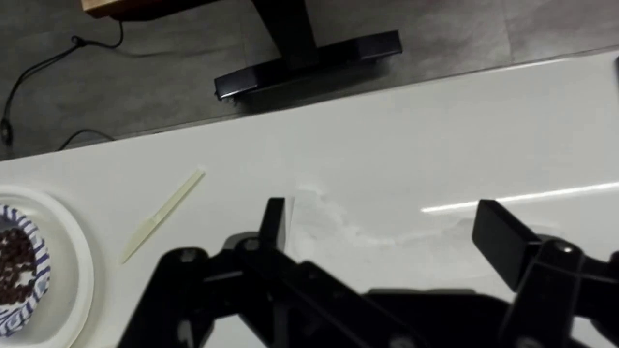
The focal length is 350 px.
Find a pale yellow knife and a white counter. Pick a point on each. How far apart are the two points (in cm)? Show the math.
Pale yellow knife: pixel (162, 216), depth ≈ 42.3 cm
White counter: pixel (362, 145), depth ≈ 40.0 cm
Offset in the image plane ≈ 25.0 cm
Depth offset = 42.3 − 40.0 = 2.3 cm
Distance = √(offset in the image plane² + depth offset²) = √(25.0² + 2.3²) = 25.1 cm
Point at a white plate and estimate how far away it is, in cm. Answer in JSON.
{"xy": [80, 261], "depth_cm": 41.5}
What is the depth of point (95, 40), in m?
1.368
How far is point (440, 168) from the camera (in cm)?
38.9
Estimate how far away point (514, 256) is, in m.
0.129
